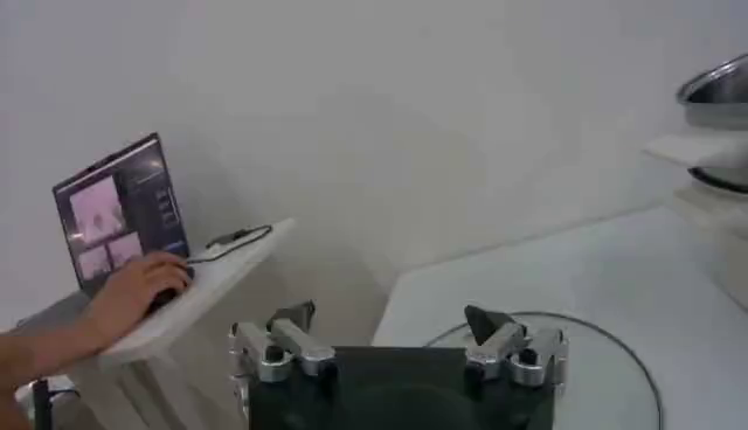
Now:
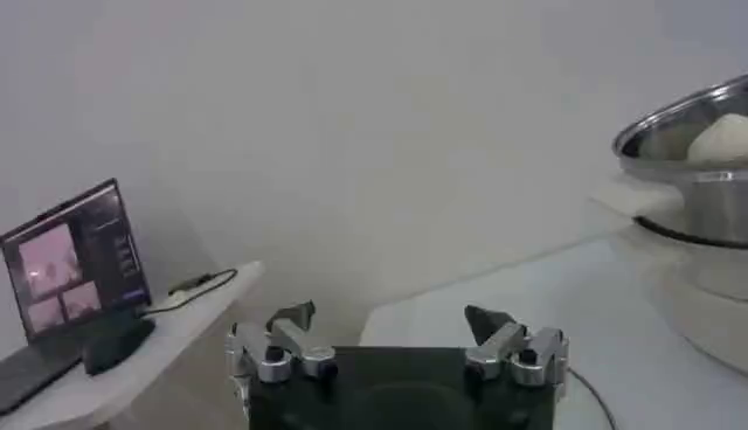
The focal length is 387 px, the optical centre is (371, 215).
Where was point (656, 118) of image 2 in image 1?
[731, 67]
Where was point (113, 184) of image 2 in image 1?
[156, 138]
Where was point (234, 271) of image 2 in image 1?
[269, 227]
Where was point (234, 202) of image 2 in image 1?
[269, 161]
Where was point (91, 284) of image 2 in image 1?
[135, 234]
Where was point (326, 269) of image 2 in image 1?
[358, 231]
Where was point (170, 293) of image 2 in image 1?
[207, 247]
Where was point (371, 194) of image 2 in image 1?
[406, 155]
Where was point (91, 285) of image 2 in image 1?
[135, 236]
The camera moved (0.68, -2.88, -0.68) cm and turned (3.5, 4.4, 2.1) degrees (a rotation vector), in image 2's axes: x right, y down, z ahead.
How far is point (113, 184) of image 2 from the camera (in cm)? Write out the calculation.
Same point in image 1: (156, 138)
Lens distortion: small
Corrected for the turn = (156, 138) rotated by (-3.5, -4.4, -2.1) degrees = (115, 168)
Shift in y = 168 - 184 = -16 px
Pixels from centre = 168 - 215 = -47 px
Depth = (focal length * move down - pixels from centre * move ahead) / shift = (387 * (-2.88) - (-47) * (-0.68)) / (-16) = (-1114.56 - 31.96) / (-16) = -1146.52 / (-16) = 71.7 cm
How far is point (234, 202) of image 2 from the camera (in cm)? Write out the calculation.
Same point in image 1: (269, 161)
Lens distortion: small
Corrected for the turn = (269, 161) rotated by (-3.5, -4.4, -2.1) degrees = (236, 188)
Shift in y = 188 - 202 = -14 px
Pixels from centre = 188 - 215 = -27 px
Depth = (focal length * move down - pixels from centre * move ahead) / shift = (387 * (-2.88) - (-27) * (-0.68)) / (-14) = (-1114.56 - 18.36) / (-14) = -1132.92 / (-14) = 80.9 cm
